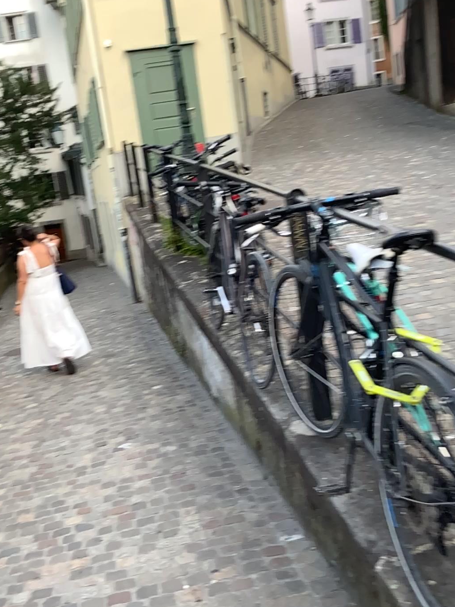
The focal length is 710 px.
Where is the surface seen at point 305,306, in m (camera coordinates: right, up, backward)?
(0.29, -0.01, -2.68)

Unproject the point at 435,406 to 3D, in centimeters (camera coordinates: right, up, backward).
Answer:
(62, -31, -215)

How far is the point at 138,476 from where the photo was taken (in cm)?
415

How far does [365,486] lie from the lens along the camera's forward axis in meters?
2.44

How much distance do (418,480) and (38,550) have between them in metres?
2.14

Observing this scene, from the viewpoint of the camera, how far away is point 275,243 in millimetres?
2932

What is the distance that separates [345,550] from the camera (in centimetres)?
242

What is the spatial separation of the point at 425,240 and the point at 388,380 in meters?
0.45

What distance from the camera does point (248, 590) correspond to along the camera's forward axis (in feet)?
9.06

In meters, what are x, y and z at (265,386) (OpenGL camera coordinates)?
(0.18, -0.41, -3.47)

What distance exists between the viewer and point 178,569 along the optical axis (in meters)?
3.00

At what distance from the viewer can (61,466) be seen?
14.8ft

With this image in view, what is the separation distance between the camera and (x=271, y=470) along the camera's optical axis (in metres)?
3.89

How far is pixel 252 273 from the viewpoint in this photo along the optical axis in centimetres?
342
